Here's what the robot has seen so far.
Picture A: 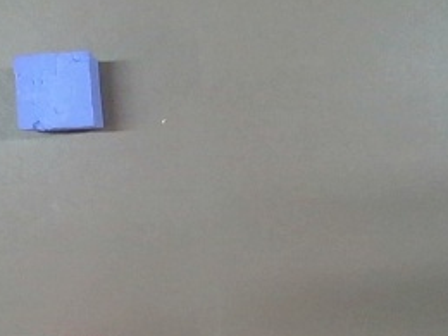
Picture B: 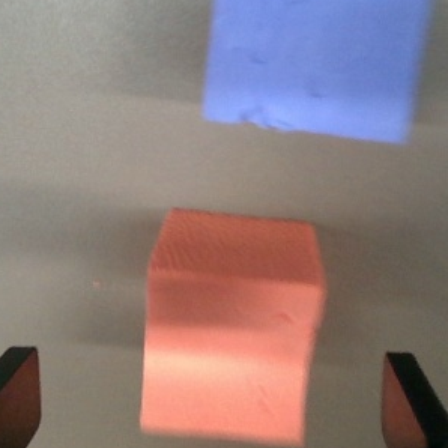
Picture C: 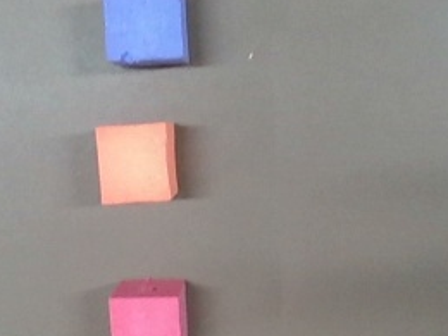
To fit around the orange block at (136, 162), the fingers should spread 6.3 cm.
